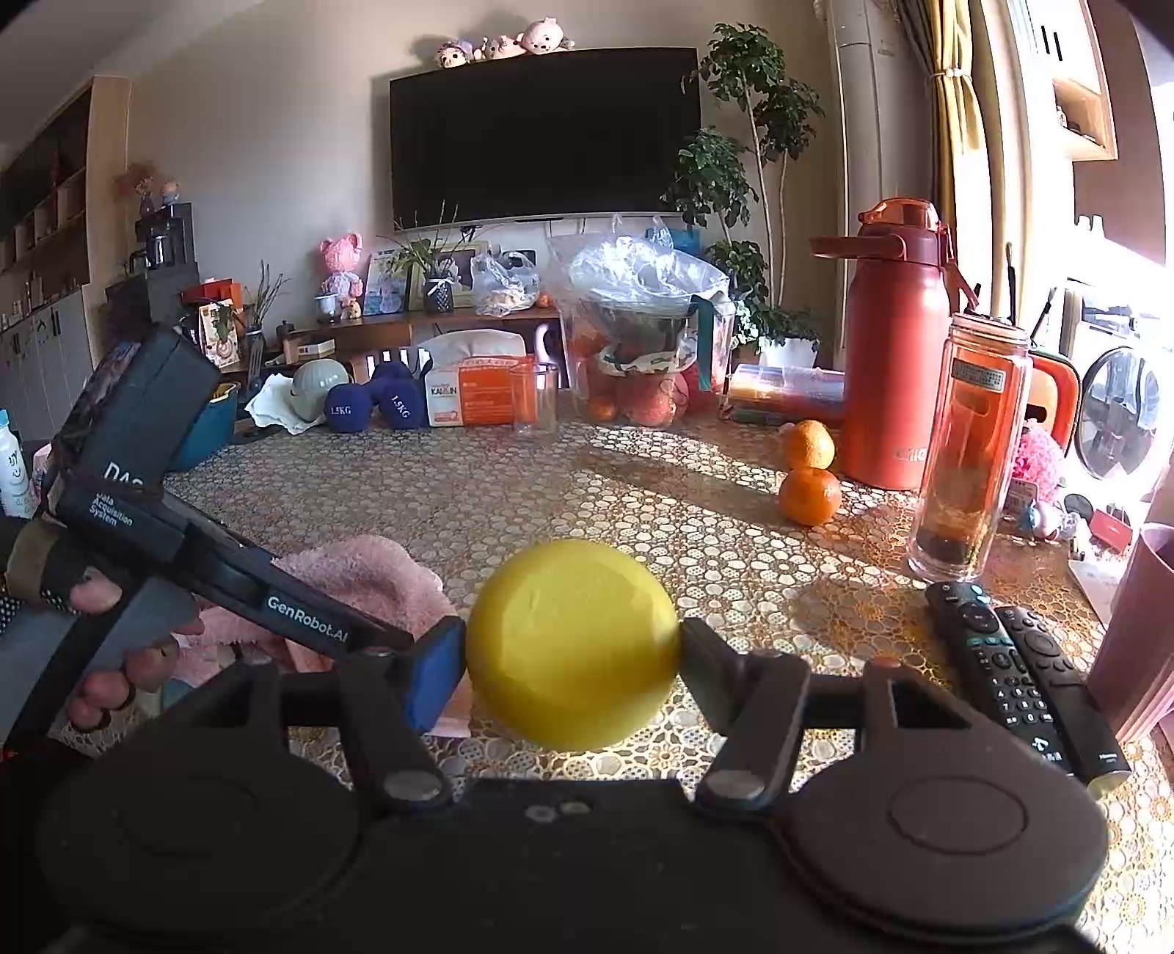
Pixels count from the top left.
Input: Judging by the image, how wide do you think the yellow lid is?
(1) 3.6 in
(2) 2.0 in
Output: 2
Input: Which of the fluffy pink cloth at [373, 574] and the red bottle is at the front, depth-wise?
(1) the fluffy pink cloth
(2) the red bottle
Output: 1
